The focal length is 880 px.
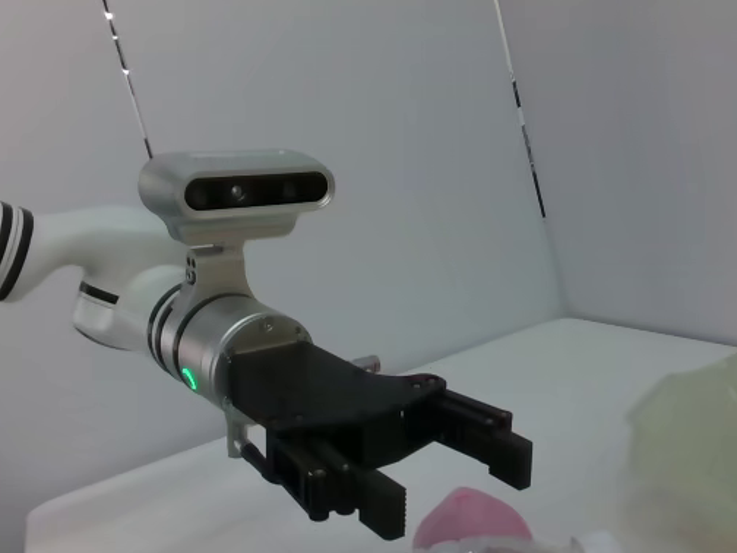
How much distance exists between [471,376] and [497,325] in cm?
13.3

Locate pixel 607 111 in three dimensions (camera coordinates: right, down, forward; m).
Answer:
(0.228, -0.157, 0.837)

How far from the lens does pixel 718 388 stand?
0.560 metres

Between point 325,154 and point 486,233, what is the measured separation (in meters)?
0.204

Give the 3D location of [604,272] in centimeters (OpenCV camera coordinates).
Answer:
(25.0, -0.4, 92.8)

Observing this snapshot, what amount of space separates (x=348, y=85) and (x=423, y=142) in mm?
102

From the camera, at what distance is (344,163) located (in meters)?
0.936

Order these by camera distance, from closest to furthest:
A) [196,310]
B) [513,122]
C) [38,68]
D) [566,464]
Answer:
[196,310] → [566,464] → [38,68] → [513,122]

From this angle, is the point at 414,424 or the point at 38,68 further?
the point at 38,68

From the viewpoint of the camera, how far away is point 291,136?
917 mm

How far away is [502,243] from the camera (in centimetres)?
99.8

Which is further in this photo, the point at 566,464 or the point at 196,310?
the point at 566,464

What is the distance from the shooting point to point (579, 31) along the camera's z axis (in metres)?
0.839

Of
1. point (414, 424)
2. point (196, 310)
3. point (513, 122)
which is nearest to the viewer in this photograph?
point (414, 424)

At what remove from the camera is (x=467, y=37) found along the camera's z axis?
958 millimetres

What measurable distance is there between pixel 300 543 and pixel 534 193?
532 millimetres

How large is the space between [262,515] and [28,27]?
1.638 feet

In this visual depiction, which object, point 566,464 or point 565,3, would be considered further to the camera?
point 565,3

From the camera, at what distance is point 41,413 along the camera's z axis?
2.888ft

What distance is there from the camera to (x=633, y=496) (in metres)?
0.549

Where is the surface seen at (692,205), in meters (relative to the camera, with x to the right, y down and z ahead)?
(0.284, -0.062, 0.768)

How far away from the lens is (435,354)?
0.989m

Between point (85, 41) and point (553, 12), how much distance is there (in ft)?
1.483
